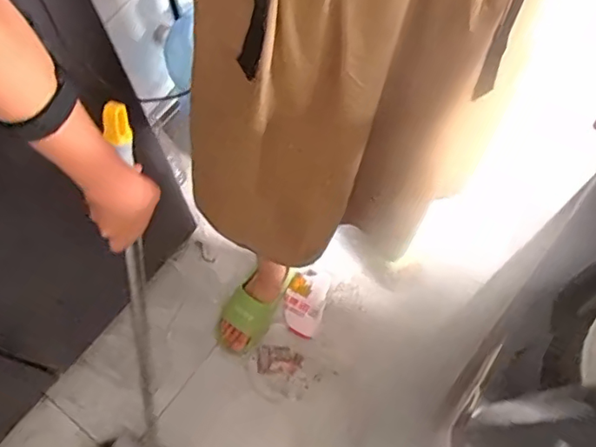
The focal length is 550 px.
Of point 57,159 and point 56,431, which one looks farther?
point 56,431

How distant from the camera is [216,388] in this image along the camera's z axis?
1.30m

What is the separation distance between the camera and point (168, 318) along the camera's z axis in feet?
4.54

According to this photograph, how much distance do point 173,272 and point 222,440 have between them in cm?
43.4

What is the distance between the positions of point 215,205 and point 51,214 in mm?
370

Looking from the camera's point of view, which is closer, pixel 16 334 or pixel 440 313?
pixel 16 334

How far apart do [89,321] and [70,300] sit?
82mm

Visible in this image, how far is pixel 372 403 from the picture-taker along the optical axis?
1.26 m

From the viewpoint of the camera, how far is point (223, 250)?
144.6 centimetres

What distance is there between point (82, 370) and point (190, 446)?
0.33 meters

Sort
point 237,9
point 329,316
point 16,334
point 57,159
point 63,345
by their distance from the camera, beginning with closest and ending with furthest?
point 57,159 < point 237,9 < point 16,334 < point 63,345 < point 329,316

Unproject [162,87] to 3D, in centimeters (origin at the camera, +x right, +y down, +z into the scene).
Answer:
(-35.4, -35.6, 144.8)

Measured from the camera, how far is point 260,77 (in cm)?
60.8

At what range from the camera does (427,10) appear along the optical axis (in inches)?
19.57

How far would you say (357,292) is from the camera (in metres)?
1.37

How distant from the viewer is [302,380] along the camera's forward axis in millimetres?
1300

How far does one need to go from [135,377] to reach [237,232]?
0.60 meters

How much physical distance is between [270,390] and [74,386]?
0.47 metres

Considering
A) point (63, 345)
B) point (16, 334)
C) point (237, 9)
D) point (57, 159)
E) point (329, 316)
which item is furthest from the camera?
point (329, 316)

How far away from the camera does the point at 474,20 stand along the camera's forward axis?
1.656ft

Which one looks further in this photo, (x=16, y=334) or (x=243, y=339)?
(x=243, y=339)

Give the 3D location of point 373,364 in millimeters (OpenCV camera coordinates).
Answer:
(176, 331, 1295)

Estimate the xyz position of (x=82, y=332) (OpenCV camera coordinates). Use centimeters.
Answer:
(-49.3, 25.0, 126.7)
